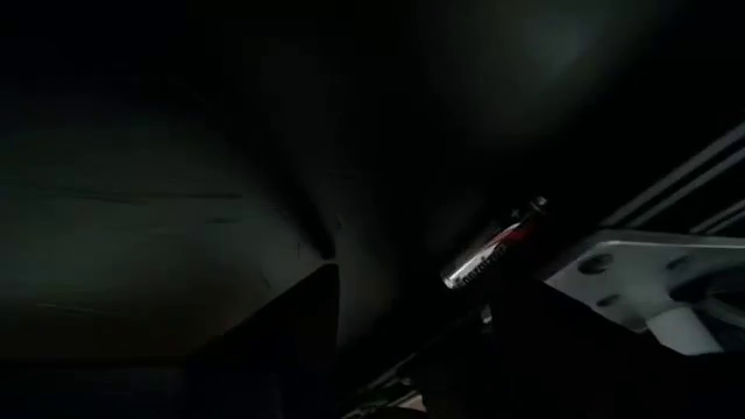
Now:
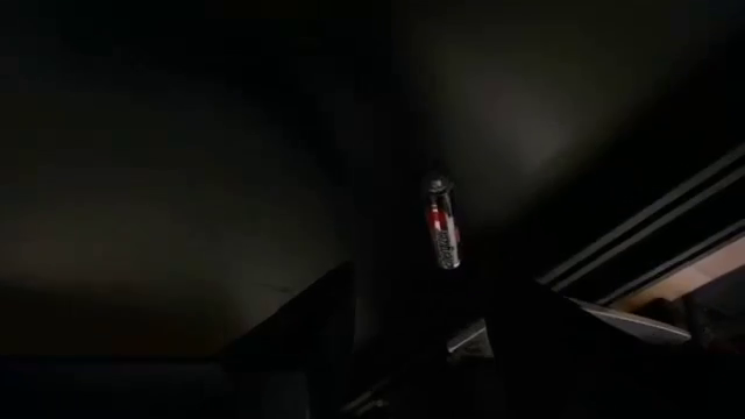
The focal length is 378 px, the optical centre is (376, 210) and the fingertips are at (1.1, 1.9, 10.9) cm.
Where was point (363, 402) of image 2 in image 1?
[388, 382]
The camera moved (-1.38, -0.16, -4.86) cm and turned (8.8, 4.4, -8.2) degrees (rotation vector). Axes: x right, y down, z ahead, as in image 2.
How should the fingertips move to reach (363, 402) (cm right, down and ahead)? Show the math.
Same point in image 1: (388, 382)
Lens distortion: small
Without the rotation = (388, 382) rotated by (-8.8, -4.4, 8.2) degrees = (327, 456)
Parallax in y = 456 - 402 = 54 px
Pixels from centre = 456 - 210 = 246 px
Depth = (focal length * move down - pixels from centre * move ahead) / parallax = (378 * (-0.16) - 246 * (-4.86)) / 54 = (-60.48 - (-1195.56)) / 54 = 1135.08 / 54 = 21.0 cm
Right of the camera = (x - centre x) * depth / focal length = (363 - 376) * 21.0 / 378 = -0.7 cm
Down from the camera = (y - centre y) * depth / focal length = (402 - 210) * 21.0 / 378 = 10.7 cm
Offset = (right, down, depth) - fingertips = (-0.7, 10.7, 21.0) - (1.1, 1.9, 10.9) = (-1.8, 8.8, 10.1) cm
Between the fingers? no
